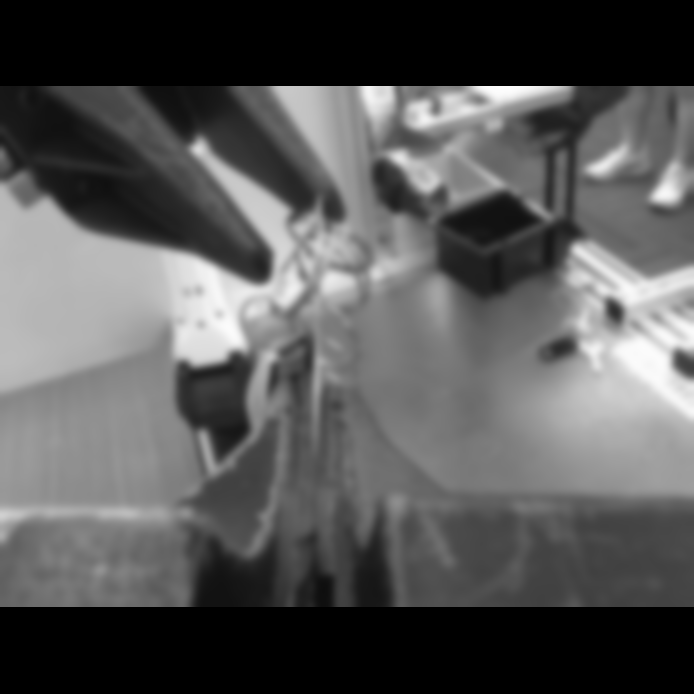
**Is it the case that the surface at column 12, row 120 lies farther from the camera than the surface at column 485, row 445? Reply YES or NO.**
NO

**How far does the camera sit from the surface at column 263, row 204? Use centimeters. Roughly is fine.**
Approximately 84cm

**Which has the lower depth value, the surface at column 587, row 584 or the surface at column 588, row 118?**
The surface at column 587, row 584

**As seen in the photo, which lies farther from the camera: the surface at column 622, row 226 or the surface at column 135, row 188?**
The surface at column 622, row 226

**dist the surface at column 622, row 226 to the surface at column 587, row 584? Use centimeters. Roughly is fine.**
Approximately 273cm

